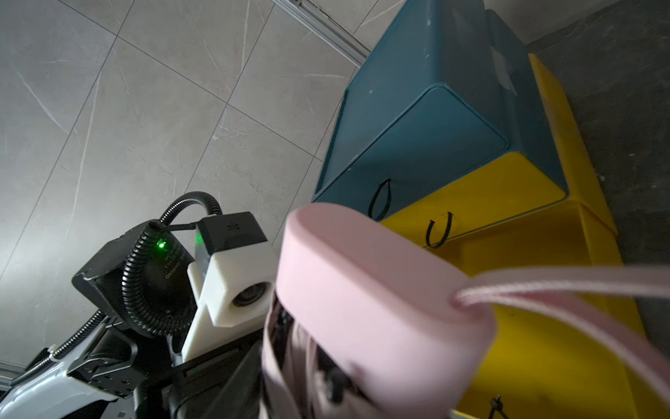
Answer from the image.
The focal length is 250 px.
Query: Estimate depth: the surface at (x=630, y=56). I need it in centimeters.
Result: ~28.1 centimeters.
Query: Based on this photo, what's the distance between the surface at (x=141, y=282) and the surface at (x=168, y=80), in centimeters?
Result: ~59.0 centimeters.
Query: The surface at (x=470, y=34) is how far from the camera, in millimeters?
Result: ~217 millimeters.
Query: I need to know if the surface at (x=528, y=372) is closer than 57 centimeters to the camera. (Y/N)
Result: Y.
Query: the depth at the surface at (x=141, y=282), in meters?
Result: ~0.162 meters.
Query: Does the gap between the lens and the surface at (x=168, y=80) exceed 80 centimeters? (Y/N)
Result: N.
